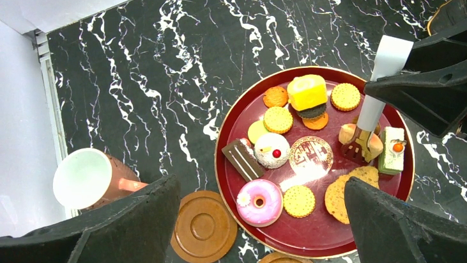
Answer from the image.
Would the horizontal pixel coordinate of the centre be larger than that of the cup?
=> Yes
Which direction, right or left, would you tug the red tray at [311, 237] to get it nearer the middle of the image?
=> Left
